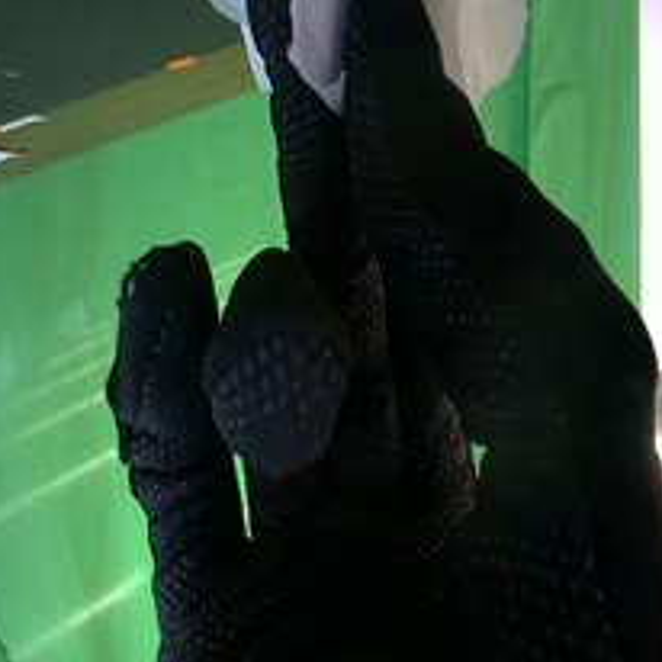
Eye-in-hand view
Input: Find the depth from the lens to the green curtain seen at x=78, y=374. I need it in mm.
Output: Roughly 687 millimetres.
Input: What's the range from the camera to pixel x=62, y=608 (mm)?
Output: Around 707 millimetres.
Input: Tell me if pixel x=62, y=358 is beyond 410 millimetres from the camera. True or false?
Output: true
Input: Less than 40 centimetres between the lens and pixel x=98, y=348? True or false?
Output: false
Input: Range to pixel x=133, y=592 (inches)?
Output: Somewhere near 29.3 inches.
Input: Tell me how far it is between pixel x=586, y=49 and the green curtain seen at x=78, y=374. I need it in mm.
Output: They're about 1183 millimetres apart.
